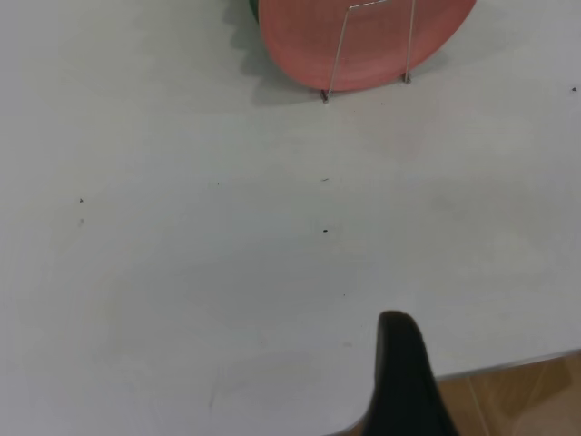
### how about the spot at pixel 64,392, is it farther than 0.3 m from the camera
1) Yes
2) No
1

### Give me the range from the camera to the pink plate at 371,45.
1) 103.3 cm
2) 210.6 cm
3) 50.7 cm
3

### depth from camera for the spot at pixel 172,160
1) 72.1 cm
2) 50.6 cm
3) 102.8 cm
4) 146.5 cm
2

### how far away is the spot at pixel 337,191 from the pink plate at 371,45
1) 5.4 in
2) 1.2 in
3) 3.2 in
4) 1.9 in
1

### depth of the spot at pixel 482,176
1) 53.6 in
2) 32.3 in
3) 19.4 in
3

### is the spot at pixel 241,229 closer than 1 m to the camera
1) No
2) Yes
2

